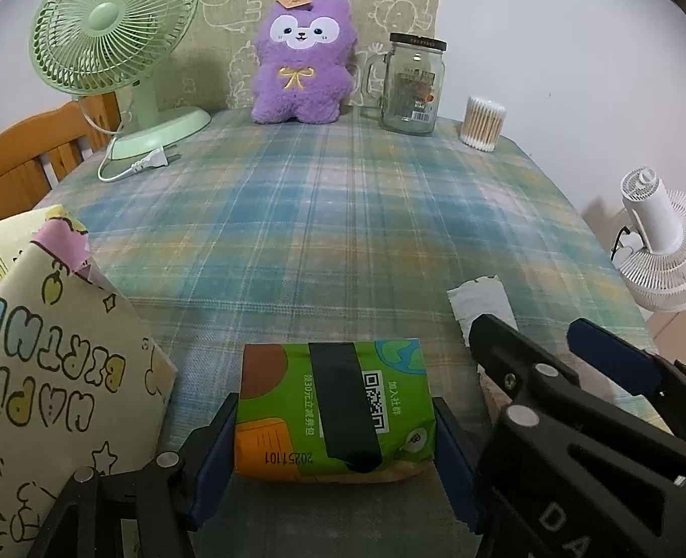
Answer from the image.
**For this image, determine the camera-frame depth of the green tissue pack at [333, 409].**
9.8 cm.

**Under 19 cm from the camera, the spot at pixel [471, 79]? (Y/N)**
N.

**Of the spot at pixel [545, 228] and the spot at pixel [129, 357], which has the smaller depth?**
The spot at pixel [129, 357].

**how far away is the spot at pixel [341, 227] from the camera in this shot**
21.6 cm.

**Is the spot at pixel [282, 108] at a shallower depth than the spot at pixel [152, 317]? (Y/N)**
N.

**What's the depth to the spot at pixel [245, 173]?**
27.3 cm.

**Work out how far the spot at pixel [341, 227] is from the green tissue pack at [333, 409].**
14.3 cm.

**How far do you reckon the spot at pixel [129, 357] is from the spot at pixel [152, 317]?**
7.4 cm.

